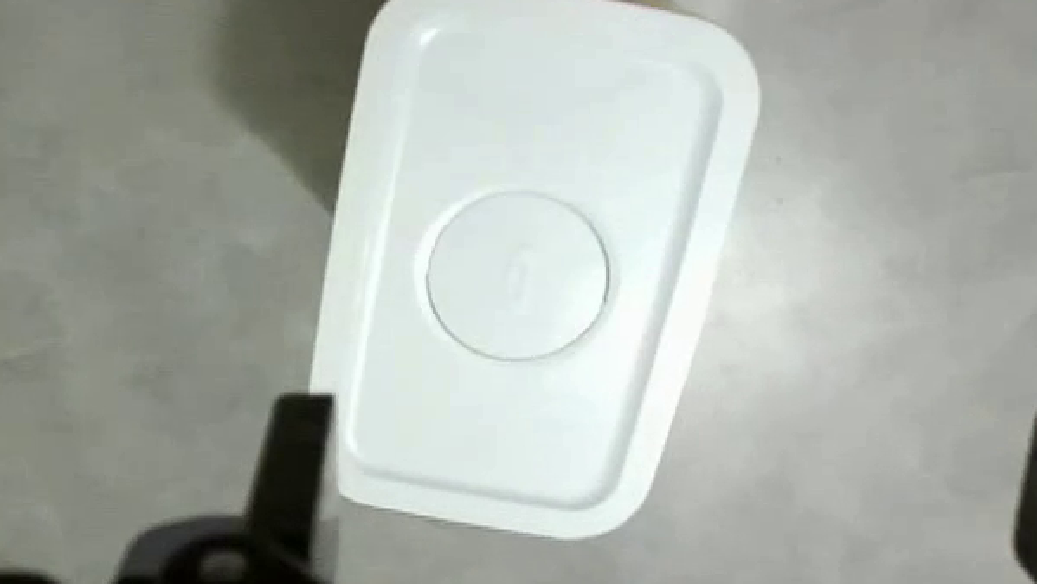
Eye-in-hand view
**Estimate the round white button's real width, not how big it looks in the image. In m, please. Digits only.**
0.050

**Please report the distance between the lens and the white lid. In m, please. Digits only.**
0.336

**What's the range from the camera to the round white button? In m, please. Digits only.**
0.355

